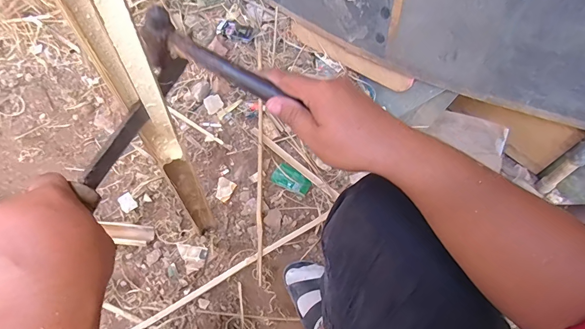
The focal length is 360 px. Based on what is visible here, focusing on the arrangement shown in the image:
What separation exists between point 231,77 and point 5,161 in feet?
3.039

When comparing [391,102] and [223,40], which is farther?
[223,40]

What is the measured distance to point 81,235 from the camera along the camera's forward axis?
0.254 m

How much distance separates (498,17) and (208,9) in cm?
88.1

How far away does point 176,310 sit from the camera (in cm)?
74.3

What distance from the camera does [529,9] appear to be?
24.35 inches

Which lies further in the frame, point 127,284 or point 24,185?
point 24,185

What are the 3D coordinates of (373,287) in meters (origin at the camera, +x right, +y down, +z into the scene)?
(0.090, 0.137, 0.396)

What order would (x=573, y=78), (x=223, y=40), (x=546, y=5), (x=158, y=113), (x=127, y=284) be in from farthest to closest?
1. (x=223, y=40)
2. (x=127, y=284)
3. (x=573, y=78)
4. (x=546, y=5)
5. (x=158, y=113)

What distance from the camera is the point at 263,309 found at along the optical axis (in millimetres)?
769

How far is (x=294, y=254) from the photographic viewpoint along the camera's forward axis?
0.825 m

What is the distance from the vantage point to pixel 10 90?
3.478 ft

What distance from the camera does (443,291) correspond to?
37.4 cm

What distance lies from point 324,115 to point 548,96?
0.640 metres

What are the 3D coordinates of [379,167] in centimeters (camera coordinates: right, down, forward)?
(7.4, 0.3, 30.2)

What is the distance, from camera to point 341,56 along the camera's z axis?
100.5 centimetres

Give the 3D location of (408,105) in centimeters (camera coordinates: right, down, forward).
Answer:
(30.3, -15.3, 92.6)

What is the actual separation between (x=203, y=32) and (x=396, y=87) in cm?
62.1

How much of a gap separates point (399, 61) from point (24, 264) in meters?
0.829

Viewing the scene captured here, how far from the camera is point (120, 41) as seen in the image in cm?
28.0

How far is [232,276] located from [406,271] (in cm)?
49.8

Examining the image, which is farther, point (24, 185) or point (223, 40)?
point (223, 40)

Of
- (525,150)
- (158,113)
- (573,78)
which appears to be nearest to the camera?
(158,113)
